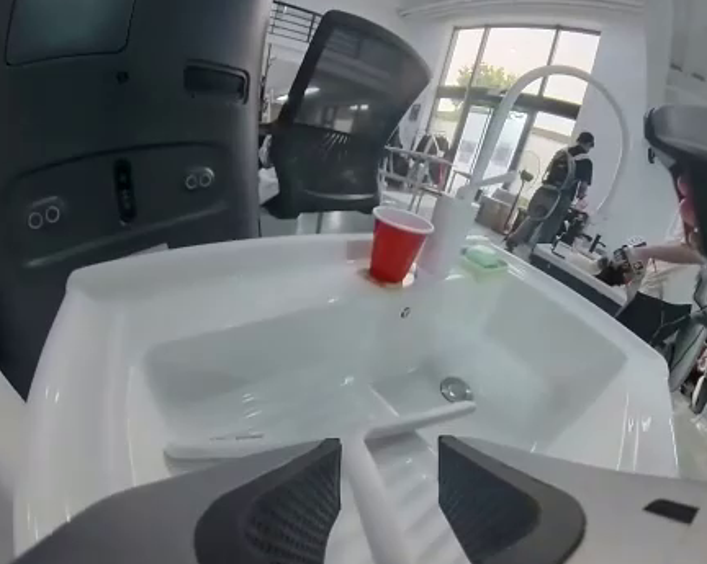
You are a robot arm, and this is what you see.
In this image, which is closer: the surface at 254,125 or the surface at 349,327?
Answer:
The surface at 349,327 is closest.
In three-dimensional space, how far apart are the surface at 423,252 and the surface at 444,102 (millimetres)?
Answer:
5898 millimetres
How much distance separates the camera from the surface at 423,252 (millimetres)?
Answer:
I'd estimate 355 millimetres.
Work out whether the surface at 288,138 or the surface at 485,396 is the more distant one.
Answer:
The surface at 288,138, by depth.
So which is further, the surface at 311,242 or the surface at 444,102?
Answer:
The surface at 444,102.
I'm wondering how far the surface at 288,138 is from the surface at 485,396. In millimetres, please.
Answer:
Approximately 824 millimetres.
